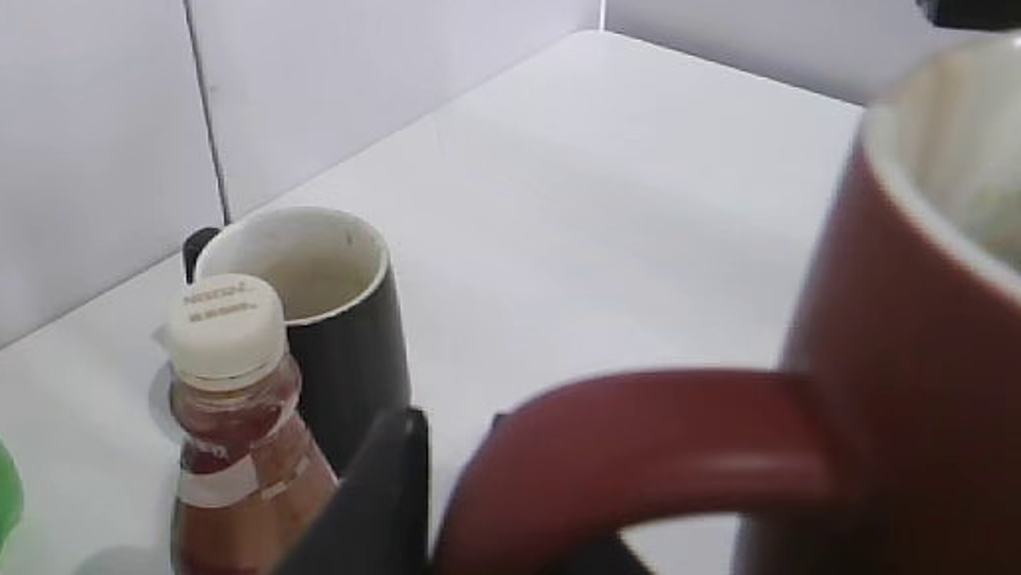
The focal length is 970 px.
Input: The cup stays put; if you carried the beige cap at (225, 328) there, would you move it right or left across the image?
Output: right
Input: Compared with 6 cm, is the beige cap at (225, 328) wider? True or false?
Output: false
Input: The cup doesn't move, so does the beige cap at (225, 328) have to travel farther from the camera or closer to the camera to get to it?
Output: closer
